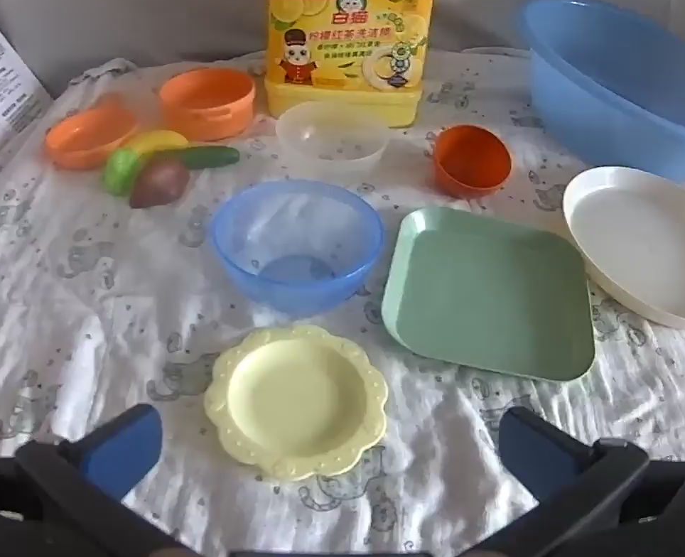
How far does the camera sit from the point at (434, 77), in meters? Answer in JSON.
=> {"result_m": 0.547}
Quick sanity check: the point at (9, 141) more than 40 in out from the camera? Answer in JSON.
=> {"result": false}
